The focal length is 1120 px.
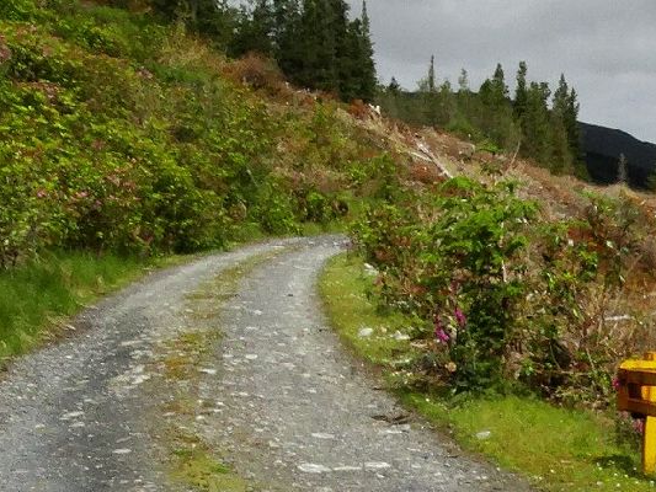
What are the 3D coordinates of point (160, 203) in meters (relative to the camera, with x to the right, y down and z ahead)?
(-2.87, -0.78, 22.40)

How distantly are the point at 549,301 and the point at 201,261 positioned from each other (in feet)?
40.3

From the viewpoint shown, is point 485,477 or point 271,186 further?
point 271,186

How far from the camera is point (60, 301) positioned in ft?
48.9

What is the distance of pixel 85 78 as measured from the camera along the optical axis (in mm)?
30899

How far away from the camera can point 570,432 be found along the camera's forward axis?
8785 millimetres

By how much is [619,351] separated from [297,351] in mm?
3974

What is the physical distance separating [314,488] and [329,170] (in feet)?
96.8

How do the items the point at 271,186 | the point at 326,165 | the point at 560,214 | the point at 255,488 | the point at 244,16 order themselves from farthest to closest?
the point at 244,16 → the point at 326,165 → the point at 271,186 → the point at 560,214 → the point at 255,488

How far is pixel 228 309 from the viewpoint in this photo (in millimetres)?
15130

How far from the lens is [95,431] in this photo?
30.2 ft

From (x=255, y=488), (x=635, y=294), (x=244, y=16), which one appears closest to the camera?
(x=255, y=488)

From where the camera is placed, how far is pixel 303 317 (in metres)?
14.8

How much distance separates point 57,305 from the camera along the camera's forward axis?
14.7m

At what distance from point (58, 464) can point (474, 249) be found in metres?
3.79

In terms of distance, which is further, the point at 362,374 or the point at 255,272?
the point at 255,272

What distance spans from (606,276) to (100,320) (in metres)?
6.57

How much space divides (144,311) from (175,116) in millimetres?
18058

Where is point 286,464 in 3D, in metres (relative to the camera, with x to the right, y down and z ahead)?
(-0.25, 1.51, 8.16)

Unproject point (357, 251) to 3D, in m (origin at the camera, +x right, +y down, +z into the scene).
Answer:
(0.58, 0.10, 20.39)

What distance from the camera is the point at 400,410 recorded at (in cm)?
1009

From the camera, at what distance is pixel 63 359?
12.2 m

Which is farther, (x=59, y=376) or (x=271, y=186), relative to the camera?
(x=271, y=186)
